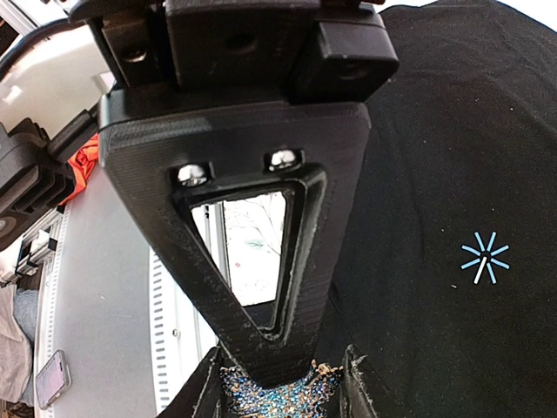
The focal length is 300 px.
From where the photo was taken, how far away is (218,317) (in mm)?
71

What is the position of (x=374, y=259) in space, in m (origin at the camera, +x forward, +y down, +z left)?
(0.282, 0.052, -0.094)

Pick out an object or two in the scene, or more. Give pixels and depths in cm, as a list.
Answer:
- small glittering gold-and-blue brooch (287,401): 8.2 cm

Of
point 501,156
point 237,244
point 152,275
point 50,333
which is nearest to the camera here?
point 501,156

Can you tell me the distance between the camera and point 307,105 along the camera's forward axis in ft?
0.215

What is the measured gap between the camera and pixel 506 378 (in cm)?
17.5

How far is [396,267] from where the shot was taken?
0.268 meters

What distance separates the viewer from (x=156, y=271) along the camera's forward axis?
1.319ft

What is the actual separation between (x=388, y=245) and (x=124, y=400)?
413 mm

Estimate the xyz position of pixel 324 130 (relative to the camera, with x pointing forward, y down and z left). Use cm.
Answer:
(6.8, -1.8, -1.0)

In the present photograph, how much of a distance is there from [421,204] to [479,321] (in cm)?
13.3

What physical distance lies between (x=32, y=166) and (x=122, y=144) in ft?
0.121

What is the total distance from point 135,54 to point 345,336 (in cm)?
27.4

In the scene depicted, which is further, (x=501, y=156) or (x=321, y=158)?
(x=501, y=156)

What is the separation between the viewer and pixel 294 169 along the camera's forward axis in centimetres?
7.4

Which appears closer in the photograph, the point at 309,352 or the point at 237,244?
the point at 309,352

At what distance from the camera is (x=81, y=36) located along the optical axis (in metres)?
0.059

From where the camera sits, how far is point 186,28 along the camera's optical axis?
42mm
